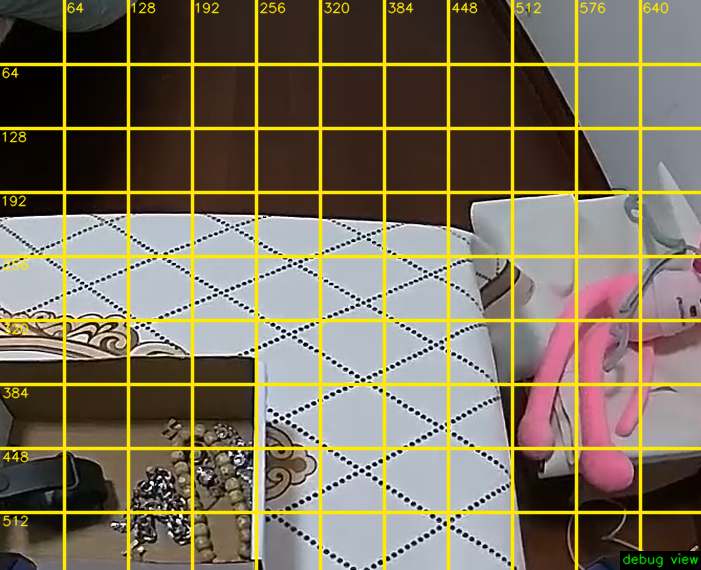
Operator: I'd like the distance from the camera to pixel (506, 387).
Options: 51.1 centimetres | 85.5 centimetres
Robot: 85.5 centimetres
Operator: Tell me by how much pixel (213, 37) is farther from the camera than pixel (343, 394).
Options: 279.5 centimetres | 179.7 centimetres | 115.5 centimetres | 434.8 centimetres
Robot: 115.5 centimetres
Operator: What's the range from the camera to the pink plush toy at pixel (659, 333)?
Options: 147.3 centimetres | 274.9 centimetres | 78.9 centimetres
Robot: 78.9 centimetres
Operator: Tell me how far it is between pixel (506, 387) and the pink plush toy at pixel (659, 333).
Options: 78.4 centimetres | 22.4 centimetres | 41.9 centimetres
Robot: 22.4 centimetres
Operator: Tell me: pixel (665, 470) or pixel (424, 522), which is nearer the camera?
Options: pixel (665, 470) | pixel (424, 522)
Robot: pixel (424, 522)
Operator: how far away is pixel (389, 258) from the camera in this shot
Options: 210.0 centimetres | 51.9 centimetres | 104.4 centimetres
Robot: 51.9 centimetres
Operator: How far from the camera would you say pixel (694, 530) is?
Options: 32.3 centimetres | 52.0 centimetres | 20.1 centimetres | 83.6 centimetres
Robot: 83.6 centimetres
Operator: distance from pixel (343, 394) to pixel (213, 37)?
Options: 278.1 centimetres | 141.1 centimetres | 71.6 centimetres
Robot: 141.1 centimetres
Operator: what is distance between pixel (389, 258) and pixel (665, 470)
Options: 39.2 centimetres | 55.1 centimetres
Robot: 55.1 centimetres
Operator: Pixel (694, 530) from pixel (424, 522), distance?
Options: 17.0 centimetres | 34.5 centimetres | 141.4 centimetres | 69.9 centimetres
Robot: 69.9 centimetres
